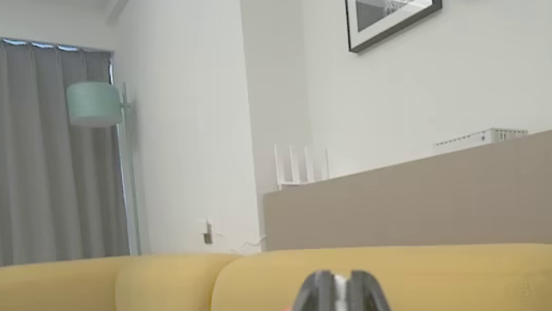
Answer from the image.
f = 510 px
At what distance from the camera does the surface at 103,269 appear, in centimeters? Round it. About 259 centimeters.
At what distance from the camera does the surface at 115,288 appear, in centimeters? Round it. About 255 centimeters.
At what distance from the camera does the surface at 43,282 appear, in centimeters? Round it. About 248 centimeters.
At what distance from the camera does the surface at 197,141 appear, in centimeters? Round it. About 241 centimeters.
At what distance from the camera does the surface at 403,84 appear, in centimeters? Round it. About 166 centimeters.
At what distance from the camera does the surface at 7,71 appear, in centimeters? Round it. About 341 centimeters.
